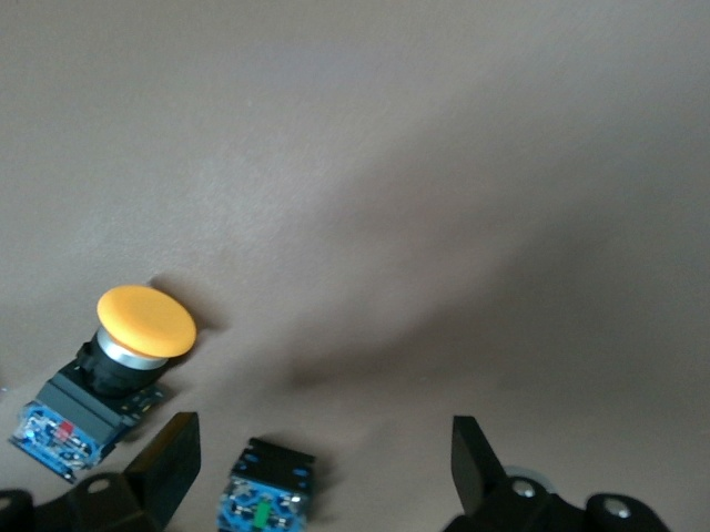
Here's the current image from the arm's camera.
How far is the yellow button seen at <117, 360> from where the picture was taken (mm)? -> approx. 147 millimeters
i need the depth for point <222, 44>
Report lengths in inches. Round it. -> approx. 7 inches
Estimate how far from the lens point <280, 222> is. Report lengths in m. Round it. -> approx. 0.18 meters
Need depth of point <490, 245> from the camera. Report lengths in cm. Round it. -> approx. 18 centimeters
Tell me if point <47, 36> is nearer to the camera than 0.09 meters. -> no
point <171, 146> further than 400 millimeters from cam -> no
